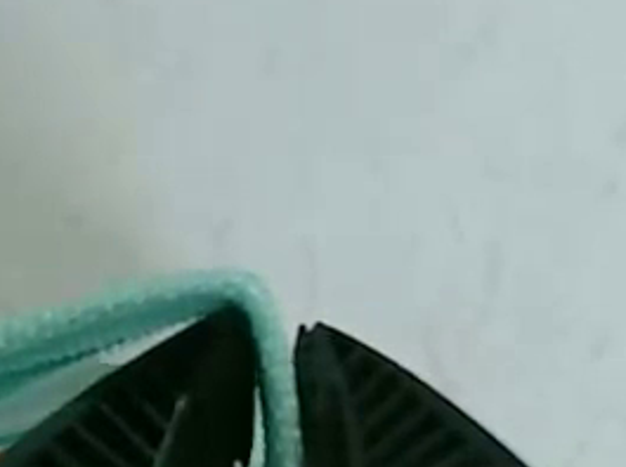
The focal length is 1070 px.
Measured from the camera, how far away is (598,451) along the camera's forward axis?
0.297 m

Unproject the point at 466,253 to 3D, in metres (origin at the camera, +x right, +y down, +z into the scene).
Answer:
(0.043, 0.006, 0.302)

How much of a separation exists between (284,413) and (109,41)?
203mm

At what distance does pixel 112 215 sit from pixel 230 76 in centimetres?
5.3

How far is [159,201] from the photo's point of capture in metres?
0.306

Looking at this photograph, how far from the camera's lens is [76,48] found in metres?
0.311

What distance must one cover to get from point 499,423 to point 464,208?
60 millimetres

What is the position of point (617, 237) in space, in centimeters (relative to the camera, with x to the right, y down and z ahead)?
(8.4, 0.1, 30.2)

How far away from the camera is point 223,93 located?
30.9 cm

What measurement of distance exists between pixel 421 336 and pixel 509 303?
2.6 cm

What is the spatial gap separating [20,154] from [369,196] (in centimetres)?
10.2

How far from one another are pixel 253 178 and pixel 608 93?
0.103m

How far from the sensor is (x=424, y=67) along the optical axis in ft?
1.009

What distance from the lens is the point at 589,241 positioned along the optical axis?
302 mm

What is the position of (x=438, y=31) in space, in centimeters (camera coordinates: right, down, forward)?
(3.6, -5.8, 30.9)

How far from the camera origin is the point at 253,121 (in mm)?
308

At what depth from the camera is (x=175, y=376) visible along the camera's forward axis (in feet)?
0.407

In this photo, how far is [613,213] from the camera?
0.992 ft
